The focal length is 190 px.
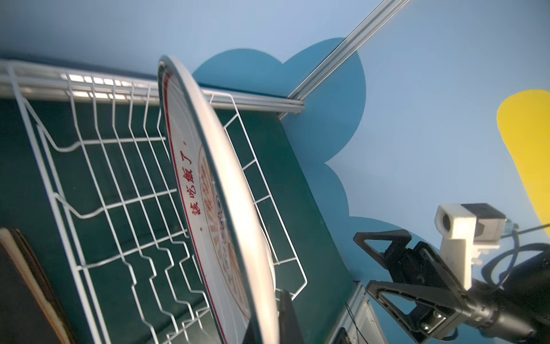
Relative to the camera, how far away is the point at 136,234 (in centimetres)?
33.0

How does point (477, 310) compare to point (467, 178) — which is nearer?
point (477, 310)

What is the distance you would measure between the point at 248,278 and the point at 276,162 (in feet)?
1.947

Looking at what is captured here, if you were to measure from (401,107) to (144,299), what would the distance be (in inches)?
29.43

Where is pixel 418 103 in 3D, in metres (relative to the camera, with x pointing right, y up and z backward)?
(0.411, 0.213, -0.539)

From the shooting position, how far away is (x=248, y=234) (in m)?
0.062

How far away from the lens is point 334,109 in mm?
675

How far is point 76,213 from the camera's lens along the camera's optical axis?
28.4cm

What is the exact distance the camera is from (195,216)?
182 millimetres

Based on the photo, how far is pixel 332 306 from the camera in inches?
24.21

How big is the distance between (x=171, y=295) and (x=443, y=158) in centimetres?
73.0

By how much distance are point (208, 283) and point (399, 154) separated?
0.637 m

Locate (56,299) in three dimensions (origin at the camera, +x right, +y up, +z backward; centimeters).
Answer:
(-28.0, -13.8, -24.7)

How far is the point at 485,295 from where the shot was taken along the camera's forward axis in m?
0.226

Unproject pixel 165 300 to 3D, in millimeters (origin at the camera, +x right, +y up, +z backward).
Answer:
(-184, -186, -331)

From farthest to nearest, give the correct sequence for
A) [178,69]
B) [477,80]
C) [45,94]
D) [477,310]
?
1. [477,80]
2. [45,94]
3. [477,310]
4. [178,69]

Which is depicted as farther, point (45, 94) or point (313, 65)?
point (313, 65)

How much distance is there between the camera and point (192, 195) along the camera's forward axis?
0.564 ft

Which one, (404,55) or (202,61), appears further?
(404,55)

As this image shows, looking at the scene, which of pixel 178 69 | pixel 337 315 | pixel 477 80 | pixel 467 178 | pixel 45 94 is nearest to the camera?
pixel 178 69

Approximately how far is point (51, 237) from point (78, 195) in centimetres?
6.2

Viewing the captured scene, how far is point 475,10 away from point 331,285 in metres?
0.764

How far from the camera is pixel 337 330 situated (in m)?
0.587
